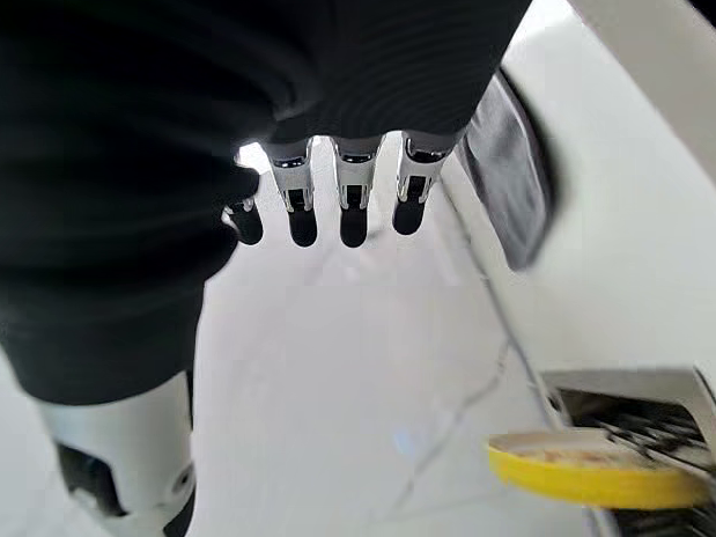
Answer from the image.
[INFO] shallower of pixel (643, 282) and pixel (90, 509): Pixel (90, 509)
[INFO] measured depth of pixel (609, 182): 0.226 m
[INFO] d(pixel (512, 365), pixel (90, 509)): 0.674 m
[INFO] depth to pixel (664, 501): 0.263 m
